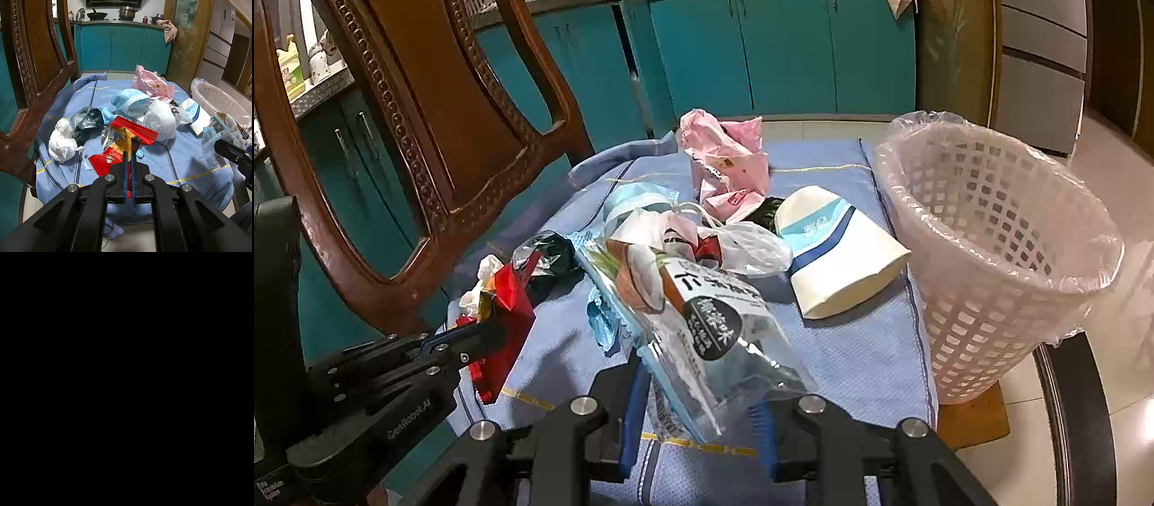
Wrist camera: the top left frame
The camera sees the blue cloth at (182, 163) at a depth of twenty centimetres.
The camera sees the white plastic bag at (160, 120) at a depth of eighteen centimetres.
The camera sees the blue face mask at (131, 101) at a depth of twenty-three centimetres.
The camera sees the dark foil scrap at (89, 120) at a depth of twenty-two centimetres.
The camera sees the red snack wrapper at (127, 134) at a depth of twelve centimetres.
The camera sees the crumpled white tissue at (62, 141) at a depth of seventeen centimetres.
